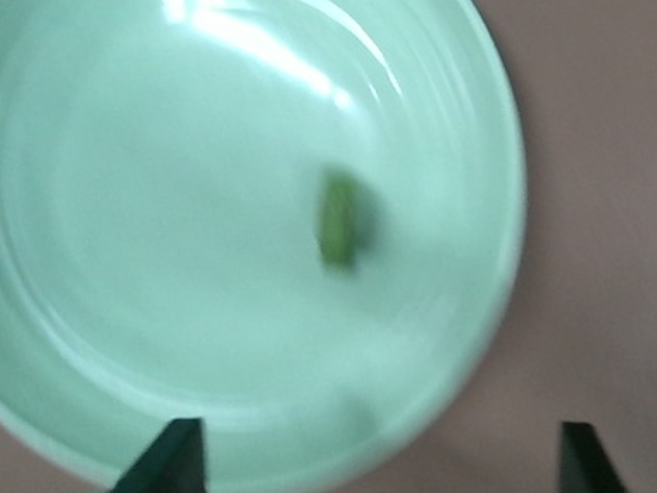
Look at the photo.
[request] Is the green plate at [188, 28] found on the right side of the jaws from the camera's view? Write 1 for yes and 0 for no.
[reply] 0
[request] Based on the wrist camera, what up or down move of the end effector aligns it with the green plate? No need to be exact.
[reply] up 12 cm
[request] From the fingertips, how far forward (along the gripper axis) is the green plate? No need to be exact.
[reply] 7 cm
